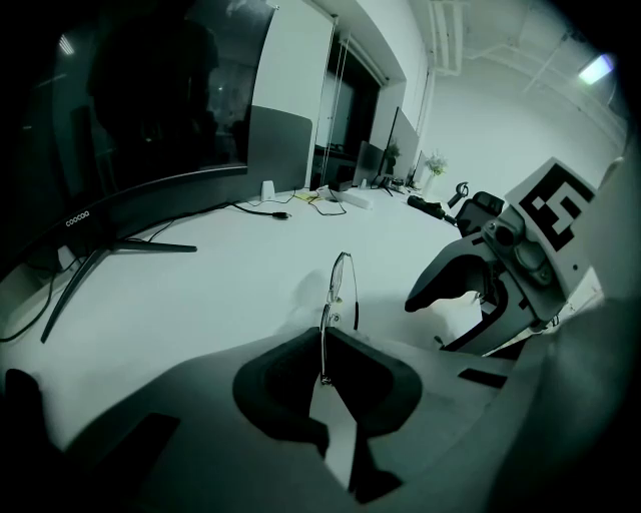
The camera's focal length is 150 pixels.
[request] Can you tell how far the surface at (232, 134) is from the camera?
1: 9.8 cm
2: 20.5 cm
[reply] 2
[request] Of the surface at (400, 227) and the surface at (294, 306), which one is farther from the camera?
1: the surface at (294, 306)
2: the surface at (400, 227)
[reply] 2
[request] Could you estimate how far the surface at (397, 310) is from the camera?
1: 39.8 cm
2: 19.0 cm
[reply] 2
